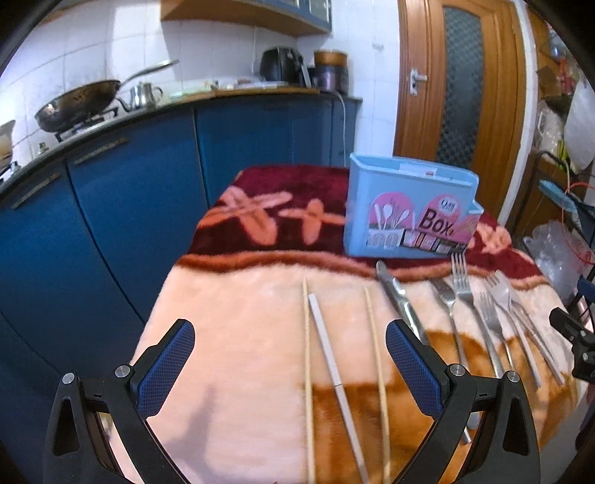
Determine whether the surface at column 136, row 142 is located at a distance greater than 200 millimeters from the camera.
Yes

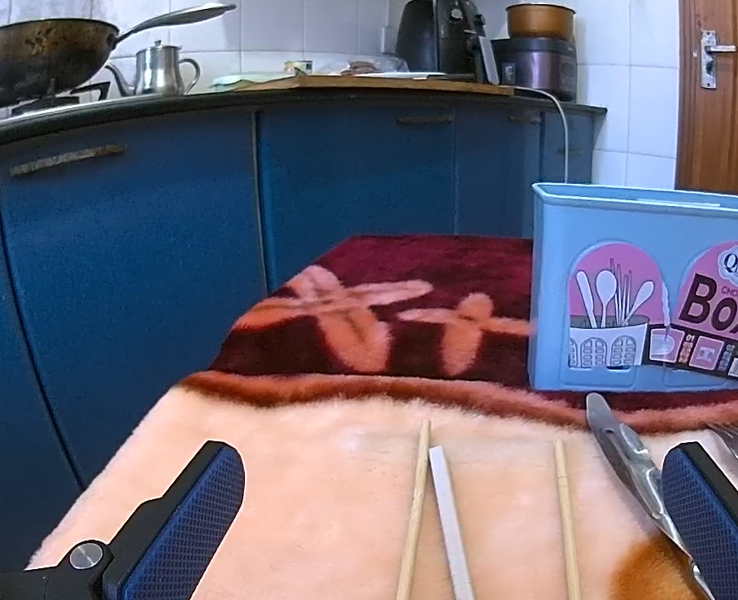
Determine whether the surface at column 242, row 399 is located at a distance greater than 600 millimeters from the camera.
No

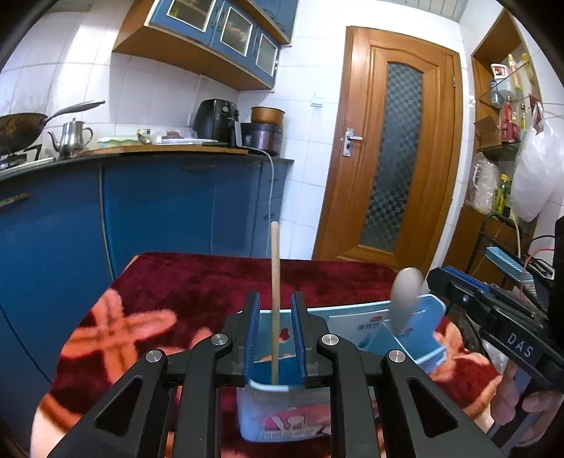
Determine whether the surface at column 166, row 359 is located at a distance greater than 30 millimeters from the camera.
Yes

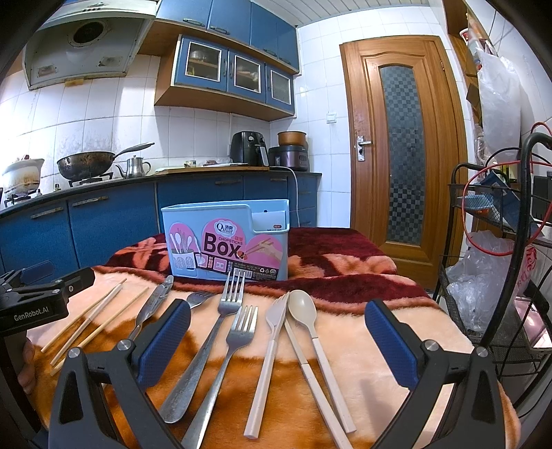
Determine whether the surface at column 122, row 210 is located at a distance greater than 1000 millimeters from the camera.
No

